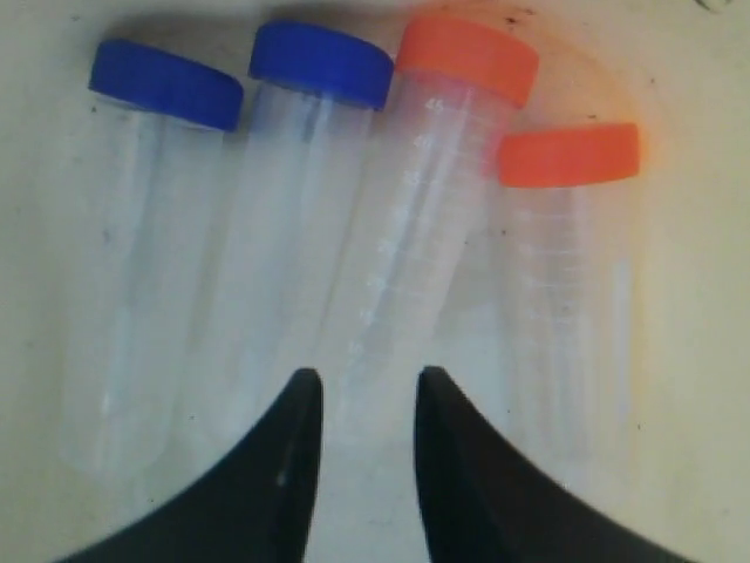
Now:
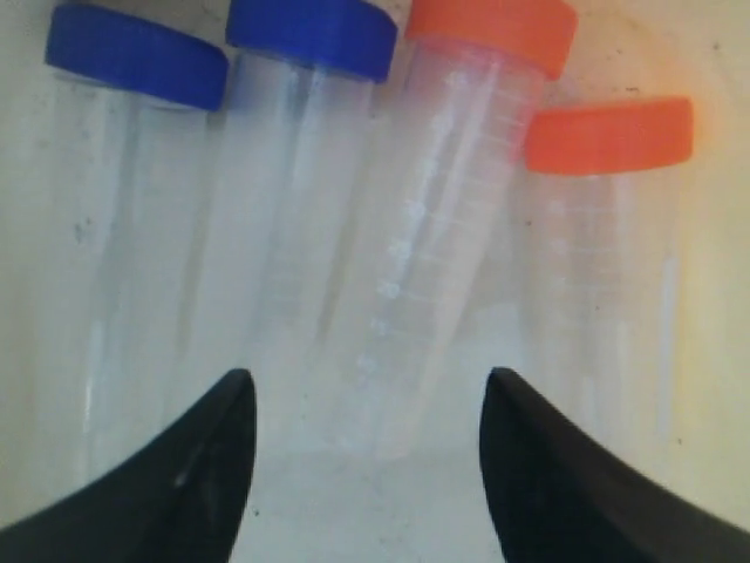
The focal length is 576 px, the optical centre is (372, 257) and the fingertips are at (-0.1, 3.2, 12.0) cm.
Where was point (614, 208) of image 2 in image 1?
[574, 216]
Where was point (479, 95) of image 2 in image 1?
[456, 119]
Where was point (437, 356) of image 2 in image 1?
[421, 345]
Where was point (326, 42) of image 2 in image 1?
[333, 75]
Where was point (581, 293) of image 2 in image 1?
[547, 290]
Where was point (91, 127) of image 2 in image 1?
[124, 145]
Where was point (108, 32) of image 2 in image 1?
[145, 64]
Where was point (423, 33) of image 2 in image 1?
[408, 67]
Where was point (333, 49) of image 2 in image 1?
[339, 81]
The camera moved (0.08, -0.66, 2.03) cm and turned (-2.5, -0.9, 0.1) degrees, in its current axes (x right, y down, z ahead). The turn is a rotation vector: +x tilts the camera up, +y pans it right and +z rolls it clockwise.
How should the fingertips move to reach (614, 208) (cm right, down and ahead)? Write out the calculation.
Same point in image 1: (574, 216)
Lens distortion: small
With the camera's turn undone = (574, 216) rotated by (2.5, 0.9, -0.1) degrees = (585, 190)
Parallax in x = 585 − 614 = -29 px
Pixels from centre = 585 − 372 = 213 px
Depth = (focal length × move right − pixels from centre × move ahead) / parallax = (576 × 0.08 − 213 × 2.03) / (-29) = (46.08 − 432.39) / (-29) = -386.31 / (-29) = 13.3 cm
Right of the camera = (x − centre x) × depth / focal length = (614 − 372) × 13.3 / 576 = 5.6 cm
Down from the camera = (y − centre y) × depth / focal length = (208 − 257) × 13.3 / 576 = -1.1 cm
From the fingertips = (right, down, depth) − fingertips = (5.6, -1.1, 13.3) − (-0.1, 3.2, 12.0) = (5.7, -4.3, 1.3) cm
Between the fingers? no
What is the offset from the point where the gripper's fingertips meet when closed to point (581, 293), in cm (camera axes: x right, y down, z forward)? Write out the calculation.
Same point in image 1: (547, 290)
Lens distortion: small
With the camera's turn undone = (547, 290) rotated by (2.5, 0.9, -0.1) degrees = (557, 265)
Parallax in y = 265 − 293 = -28 px
Pixels from centre = 265 − 257 = 8 px
Depth = (focal length × move down − pixels from centre × move ahead) / parallax = (576 × (-0.66) − 8 × 2.03) / (-28) = (-380.16 − 16.24) / (-28) = -396.4 / (-28) = 14.2 cm
Right of the camera = (x − centre x) × depth / focal length = (581 − 372) × 14.2 / 576 = 5.2 cm
Down from the camera = (y − centre y) × depth / focal length = (293 − 257) × 14.2 / 576 = 0.9 cm
From the fingertips = (right, down, depth) − fingertips = (5.2, 0.9, 14.2) − (-0.1, 3.2, 12.0) = (5.3, -2.3, 2.2) cm
Between the fingers? no
